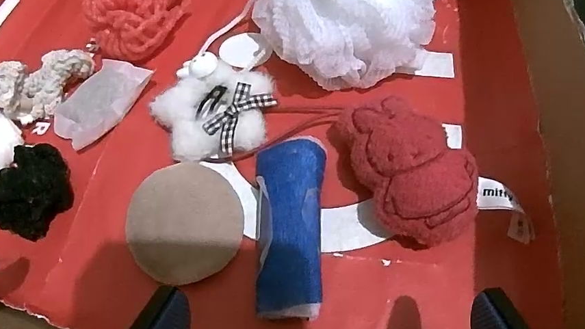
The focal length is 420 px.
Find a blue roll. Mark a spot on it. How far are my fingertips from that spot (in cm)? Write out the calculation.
Where the fingertips would meet: at (331, 296), depth: about 12.9 cm
Blue roll: at (289, 222), depth: about 15.9 cm
Ahead = object depth - fingertip depth = 15.9 - 12.9 = 3.0 cm
Right of the fingertips: about -1.6 cm
Down from the fingertips: about -2.0 cm
Straight-line distance = sqrt(ahead^2 + right^2 + down^2) = sqrt(3.0^2 + (-1.6)^2 + (-2.0)^2) = 3.9 cm
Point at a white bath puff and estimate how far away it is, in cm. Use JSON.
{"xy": [351, 7], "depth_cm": 17.7}
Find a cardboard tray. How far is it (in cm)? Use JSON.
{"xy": [584, 126], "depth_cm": 12.4}
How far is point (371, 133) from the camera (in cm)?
16.6
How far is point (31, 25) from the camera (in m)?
0.235
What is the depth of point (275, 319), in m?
0.155
